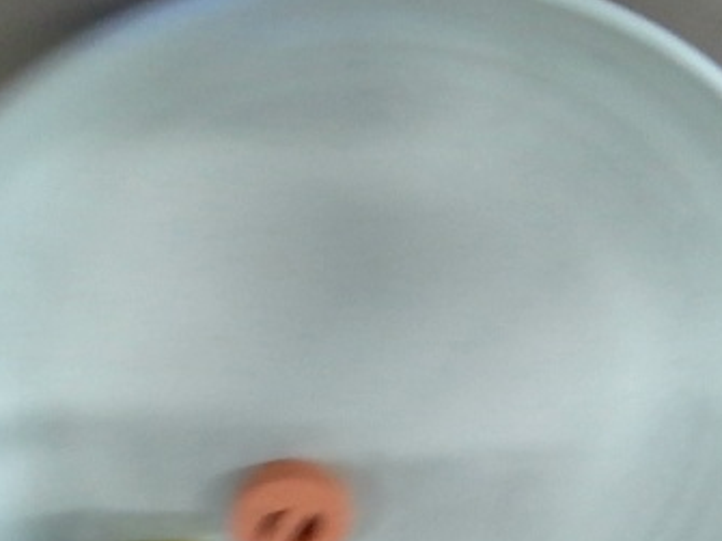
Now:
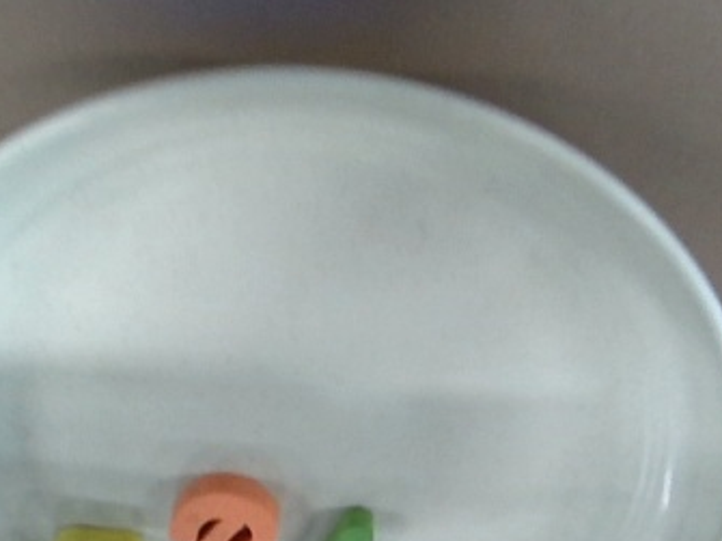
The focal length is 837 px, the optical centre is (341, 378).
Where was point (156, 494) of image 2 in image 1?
[209, 495]
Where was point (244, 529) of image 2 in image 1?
[313, 517]
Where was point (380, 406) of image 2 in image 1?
[444, 356]
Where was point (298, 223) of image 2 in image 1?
[330, 158]
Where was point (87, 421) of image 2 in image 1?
[124, 423]
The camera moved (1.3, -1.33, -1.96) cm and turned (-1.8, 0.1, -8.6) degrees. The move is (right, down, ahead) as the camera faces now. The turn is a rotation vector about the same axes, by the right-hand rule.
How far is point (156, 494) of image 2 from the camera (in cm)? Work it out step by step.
Same point in image 1: (209, 495)
Lens distortion: small
Corrected for the turn = (209, 495) rotated by (1.8, -0.1, 8.6) degrees = (194, 447)
Disparity in y = 447 - 494 = -47 px
Pixels from centre = 447 - 378 = 69 px
Depth = (focal length · move down - pixels from centre · move ahead) / disparity = (837 · (-1.33) - 69 · (-1.96)) / (-47) = (-1113.21 - (-135.24)) / (-47) = -977.97 / (-47) = 20.8 cm
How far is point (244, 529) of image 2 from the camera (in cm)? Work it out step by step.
Same point in image 1: (313, 517)
Lens distortion: small
Corrected for the turn = (313, 517) rotated by (1.8, -0.1, 8.6) degrees = (293, 484)
Disparity in x = 293 - 244 = 49 px
Pixels from centre = 293 - 341 = -48 px
Depth = (focal length · move right - pixels from centre · move ahead) / disparity = (837 · 1.3 - (-48) · (-1.96)) / 49 = (1088.1 - 94.08) / 49 = 994.02 / 49 = 20.3 cm
